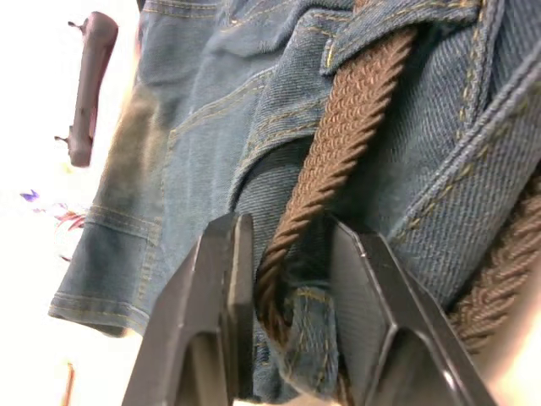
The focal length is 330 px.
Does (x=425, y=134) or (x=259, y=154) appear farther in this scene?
(x=259, y=154)

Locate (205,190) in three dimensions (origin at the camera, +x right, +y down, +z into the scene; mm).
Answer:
(-34, -6, 179)

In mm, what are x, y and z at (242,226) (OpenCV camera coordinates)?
(-7, 6, 80)

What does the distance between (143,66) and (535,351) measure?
25.3cm

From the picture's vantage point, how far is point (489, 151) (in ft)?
0.232

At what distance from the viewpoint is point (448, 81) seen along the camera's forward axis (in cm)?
7.9

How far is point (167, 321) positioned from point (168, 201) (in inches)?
6.74

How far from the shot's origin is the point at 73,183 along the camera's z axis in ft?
1.715

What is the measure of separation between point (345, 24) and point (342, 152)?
4.7 centimetres

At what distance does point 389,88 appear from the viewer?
8.3 centimetres

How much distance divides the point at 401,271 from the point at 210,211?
0.119 meters

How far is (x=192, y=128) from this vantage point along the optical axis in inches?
8.16

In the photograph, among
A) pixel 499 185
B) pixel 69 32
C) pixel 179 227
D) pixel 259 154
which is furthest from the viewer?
pixel 69 32

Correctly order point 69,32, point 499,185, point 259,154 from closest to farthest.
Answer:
point 499,185, point 259,154, point 69,32

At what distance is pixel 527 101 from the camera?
0.067 m

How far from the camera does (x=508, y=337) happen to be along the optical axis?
7.2cm

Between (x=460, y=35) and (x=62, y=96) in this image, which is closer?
(x=460, y=35)

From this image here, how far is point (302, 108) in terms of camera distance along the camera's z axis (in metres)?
0.103

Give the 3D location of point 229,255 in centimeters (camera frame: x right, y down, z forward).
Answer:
(-0.8, 1.1, 6.8)

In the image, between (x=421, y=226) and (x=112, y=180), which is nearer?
(x=421, y=226)

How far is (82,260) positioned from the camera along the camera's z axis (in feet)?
0.729

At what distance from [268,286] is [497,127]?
0.062m

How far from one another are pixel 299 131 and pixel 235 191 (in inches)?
1.12
